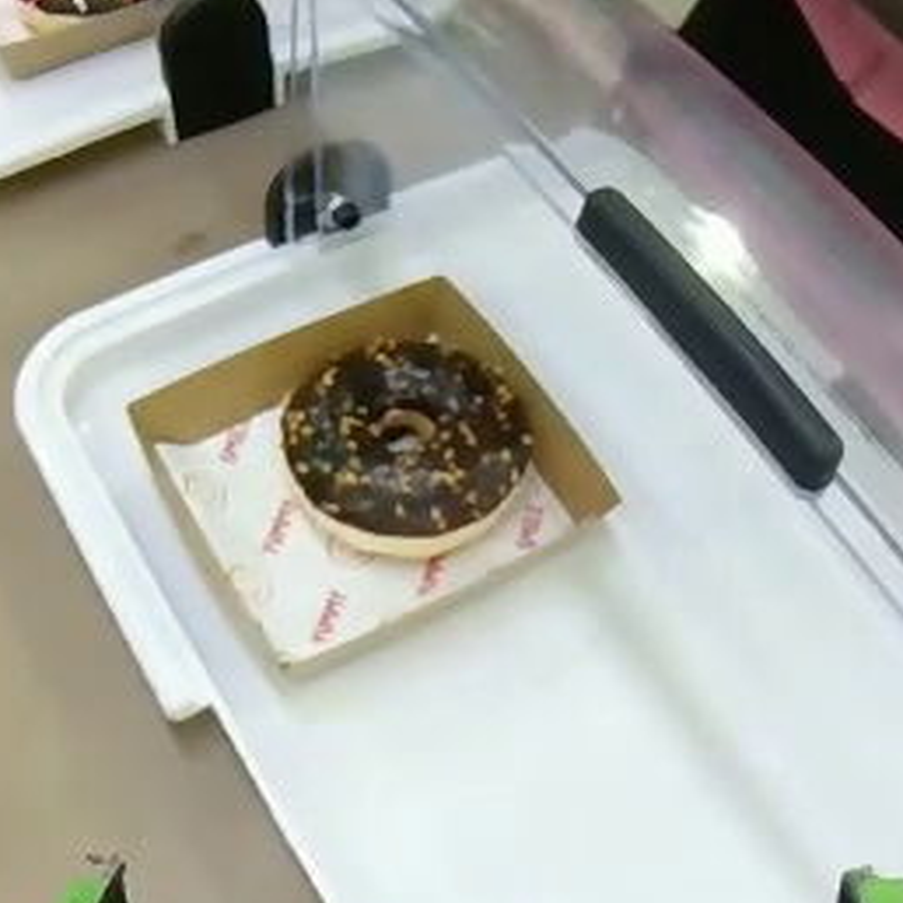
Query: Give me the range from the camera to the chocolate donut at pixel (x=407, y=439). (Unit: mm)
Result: The camera is 475 mm from the chocolate donut at pixel (x=407, y=439).
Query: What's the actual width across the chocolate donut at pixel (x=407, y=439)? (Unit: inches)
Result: My estimate is 3.5 in.
